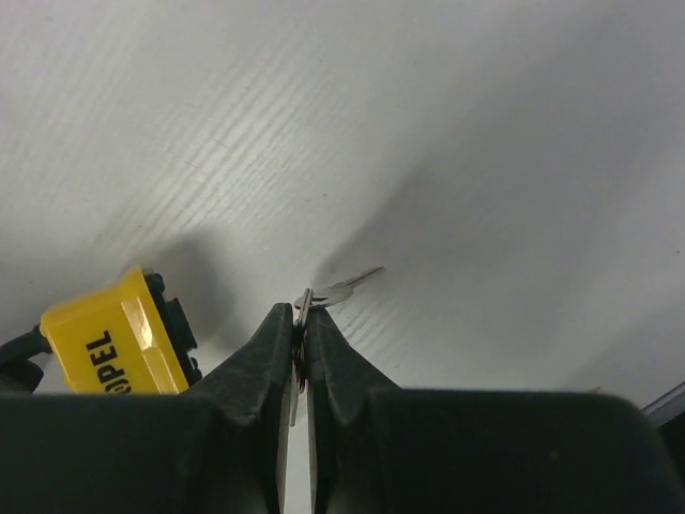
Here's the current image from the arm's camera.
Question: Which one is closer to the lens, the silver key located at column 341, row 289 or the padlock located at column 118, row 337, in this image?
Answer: The nearer one is the padlock.

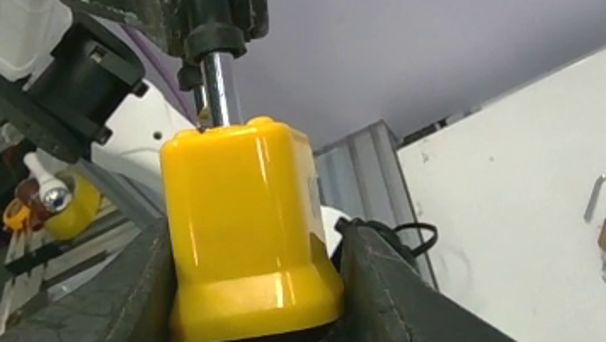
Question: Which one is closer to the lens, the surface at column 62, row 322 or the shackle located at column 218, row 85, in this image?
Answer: The nearer one is the surface at column 62, row 322.

